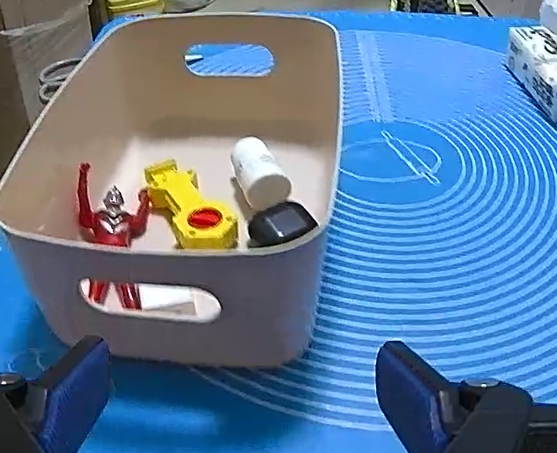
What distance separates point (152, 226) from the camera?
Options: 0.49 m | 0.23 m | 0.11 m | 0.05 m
0.49 m
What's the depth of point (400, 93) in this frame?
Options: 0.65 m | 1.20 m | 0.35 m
0.65 m
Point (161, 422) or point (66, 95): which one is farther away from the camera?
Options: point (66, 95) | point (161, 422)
point (66, 95)
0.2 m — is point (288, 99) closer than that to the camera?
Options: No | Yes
No
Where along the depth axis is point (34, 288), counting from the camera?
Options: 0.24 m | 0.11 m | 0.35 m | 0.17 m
0.35 m
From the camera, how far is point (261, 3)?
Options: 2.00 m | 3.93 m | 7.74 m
2.00 m
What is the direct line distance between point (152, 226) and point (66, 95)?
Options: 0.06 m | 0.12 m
0.12 m
